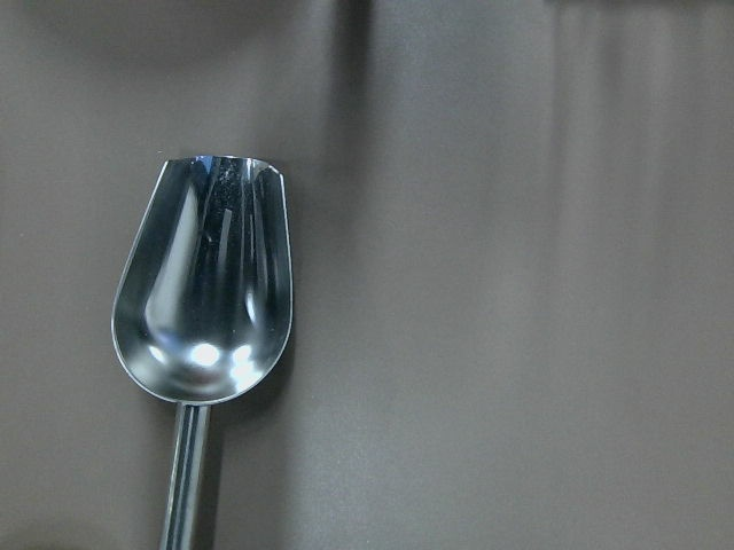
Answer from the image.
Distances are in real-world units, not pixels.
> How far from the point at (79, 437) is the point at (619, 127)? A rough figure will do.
39cm
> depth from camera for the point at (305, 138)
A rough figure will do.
33cm
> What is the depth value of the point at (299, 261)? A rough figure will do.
33cm
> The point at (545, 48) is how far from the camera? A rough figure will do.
33cm
